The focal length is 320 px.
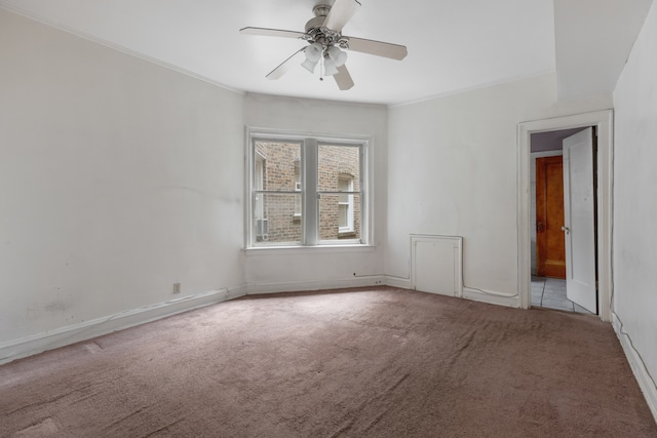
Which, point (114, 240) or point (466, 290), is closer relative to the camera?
point (114, 240)

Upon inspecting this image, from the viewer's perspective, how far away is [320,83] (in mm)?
3795

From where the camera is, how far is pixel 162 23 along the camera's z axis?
2574mm

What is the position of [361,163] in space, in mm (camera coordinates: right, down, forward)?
(486, -808, 4707)

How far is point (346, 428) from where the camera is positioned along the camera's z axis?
1628 mm

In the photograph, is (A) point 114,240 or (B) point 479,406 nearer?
(B) point 479,406

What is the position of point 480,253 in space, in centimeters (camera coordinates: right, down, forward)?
(183, 42, 389)

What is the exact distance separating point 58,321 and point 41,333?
0.41 feet

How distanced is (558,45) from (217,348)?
11.2 ft

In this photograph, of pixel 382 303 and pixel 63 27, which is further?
pixel 382 303

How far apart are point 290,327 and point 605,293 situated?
10.1 feet

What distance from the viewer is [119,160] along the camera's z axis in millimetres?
2980

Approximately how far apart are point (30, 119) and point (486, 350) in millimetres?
3944

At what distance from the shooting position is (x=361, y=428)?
1.63 metres

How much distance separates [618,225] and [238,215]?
3.91 metres

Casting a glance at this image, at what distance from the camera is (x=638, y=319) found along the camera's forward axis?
7.16ft

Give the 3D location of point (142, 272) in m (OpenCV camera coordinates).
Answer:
(-1.83, 0.52, 3.17)

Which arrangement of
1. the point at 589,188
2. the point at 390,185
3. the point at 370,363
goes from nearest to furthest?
the point at 370,363, the point at 589,188, the point at 390,185

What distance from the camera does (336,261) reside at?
14.8 ft

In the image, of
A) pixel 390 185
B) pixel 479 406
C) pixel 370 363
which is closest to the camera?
pixel 479 406

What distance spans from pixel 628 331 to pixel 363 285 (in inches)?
111

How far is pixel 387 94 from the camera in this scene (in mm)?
4203

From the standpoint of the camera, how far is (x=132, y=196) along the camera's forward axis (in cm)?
308
